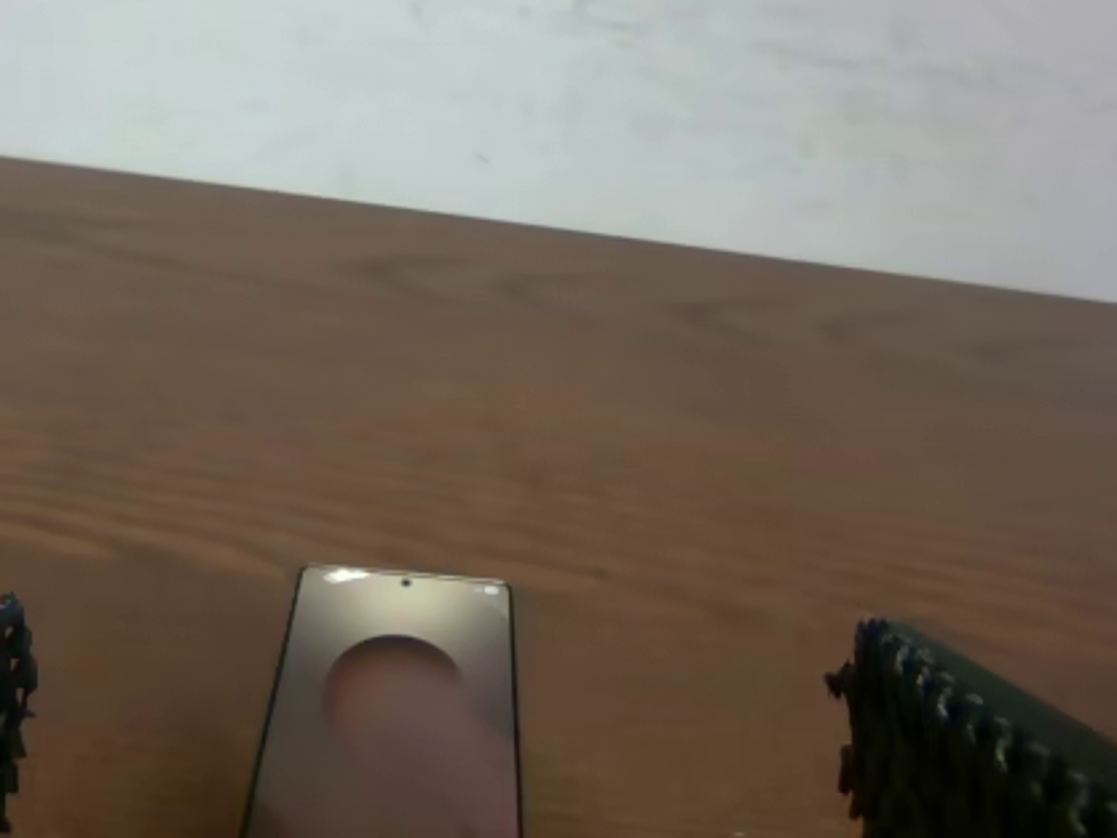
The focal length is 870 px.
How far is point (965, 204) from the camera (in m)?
0.620
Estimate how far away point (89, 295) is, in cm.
46.4
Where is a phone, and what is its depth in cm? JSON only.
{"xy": [387, 761], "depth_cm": 26.3}
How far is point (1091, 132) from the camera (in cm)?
59.2
